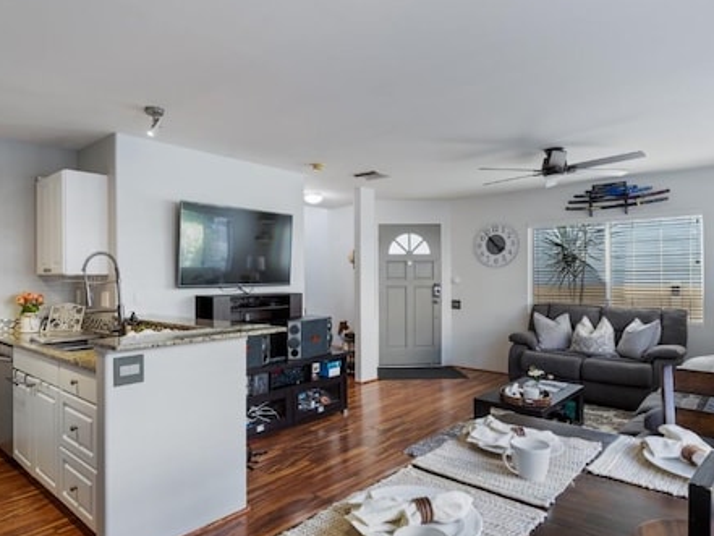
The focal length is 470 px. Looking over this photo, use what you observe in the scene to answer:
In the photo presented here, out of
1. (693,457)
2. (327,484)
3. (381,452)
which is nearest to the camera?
(693,457)

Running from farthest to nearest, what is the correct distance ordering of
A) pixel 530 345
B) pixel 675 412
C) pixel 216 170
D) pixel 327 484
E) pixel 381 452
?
pixel 530 345, pixel 216 170, pixel 381 452, pixel 327 484, pixel 675 412

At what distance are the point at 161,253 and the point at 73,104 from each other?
4.29 ft

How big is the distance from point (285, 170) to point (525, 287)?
356 cm

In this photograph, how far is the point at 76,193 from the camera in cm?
341

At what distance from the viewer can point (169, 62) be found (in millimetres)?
2386

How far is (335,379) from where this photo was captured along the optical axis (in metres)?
4.36

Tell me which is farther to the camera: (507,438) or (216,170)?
(216,170)

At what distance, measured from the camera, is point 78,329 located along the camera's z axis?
3.58 m

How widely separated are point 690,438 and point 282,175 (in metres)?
4.19

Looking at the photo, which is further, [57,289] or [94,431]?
[57,289]

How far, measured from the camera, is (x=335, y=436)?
3804mm

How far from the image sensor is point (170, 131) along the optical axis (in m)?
3.50

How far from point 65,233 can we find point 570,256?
553 cm

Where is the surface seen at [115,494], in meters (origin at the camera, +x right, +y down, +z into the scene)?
(-1.08, 1.01, 1.99)

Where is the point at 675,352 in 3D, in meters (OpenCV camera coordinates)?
(3.00, 0.80, 4.61)

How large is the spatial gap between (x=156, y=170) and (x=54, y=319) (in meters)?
1.48

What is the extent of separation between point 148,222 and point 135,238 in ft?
0.57

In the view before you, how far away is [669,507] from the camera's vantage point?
3.32ft

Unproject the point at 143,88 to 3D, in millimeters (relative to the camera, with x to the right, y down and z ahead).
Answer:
(-1267, -1059, 2684)

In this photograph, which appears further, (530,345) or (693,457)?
(530,345)

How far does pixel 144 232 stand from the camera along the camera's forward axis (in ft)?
12.1

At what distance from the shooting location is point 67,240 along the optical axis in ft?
11.0
